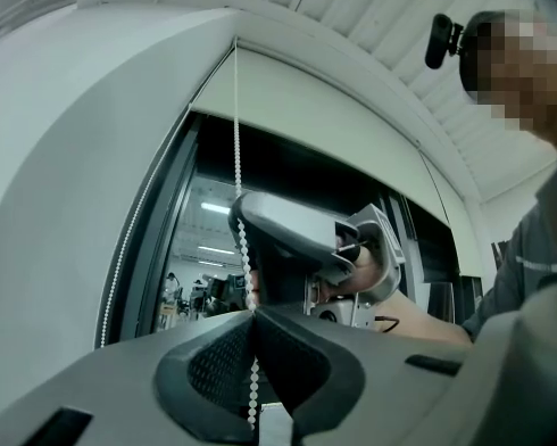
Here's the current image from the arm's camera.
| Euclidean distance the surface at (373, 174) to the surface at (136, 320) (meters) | 0.852 |
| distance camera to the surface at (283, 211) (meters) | 0.127 |
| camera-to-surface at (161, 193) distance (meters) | 0.335 |
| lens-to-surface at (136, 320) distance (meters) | 0.226 |
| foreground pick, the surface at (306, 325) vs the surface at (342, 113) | surface at (306, 325) |
